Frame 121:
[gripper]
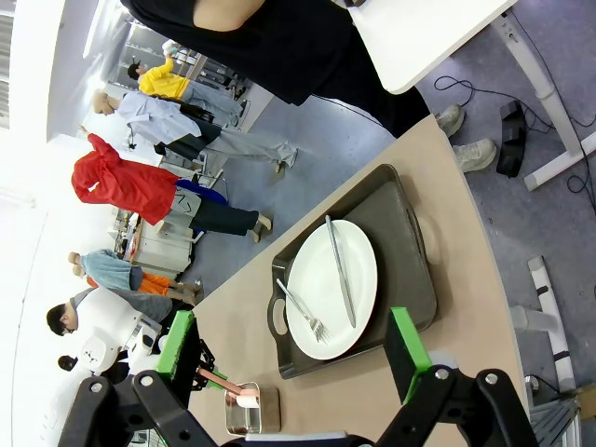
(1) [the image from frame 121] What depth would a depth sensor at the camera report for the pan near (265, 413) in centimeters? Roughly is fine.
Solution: 63cm from the camera.
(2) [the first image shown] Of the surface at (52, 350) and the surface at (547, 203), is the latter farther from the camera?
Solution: Nope.
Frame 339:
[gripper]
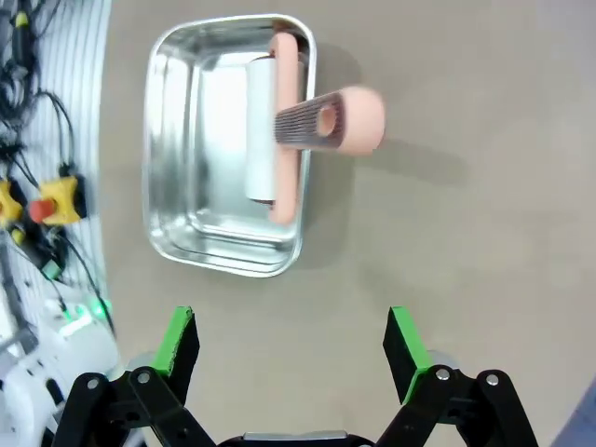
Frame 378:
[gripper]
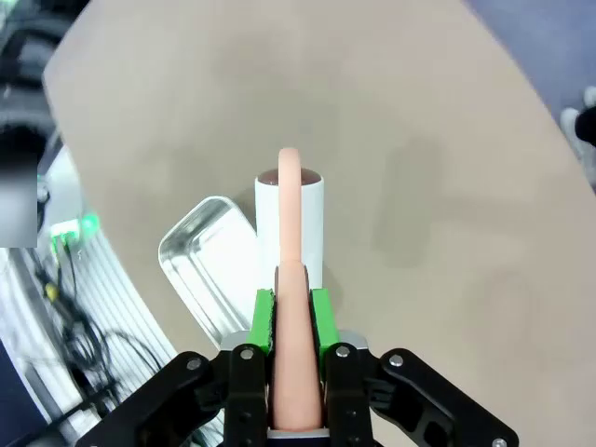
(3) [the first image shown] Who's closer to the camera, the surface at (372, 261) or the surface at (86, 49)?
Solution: It's the surface at (372, 261).
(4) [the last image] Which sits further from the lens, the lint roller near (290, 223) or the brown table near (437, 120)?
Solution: The brown table is farther.
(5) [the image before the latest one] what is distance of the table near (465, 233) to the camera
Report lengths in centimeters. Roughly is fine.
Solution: I'd estimate 25cm.
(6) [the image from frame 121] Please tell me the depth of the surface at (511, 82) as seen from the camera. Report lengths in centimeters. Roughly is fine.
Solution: It's roughly 124cm from the lens.
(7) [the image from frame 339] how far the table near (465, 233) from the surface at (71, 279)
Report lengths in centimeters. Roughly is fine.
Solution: Approximately 69cm.
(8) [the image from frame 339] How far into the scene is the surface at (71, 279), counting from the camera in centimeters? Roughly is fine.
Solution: It's 58cm away.
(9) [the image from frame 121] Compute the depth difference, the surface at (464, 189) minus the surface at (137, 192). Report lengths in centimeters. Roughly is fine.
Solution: -190cm, approximately.
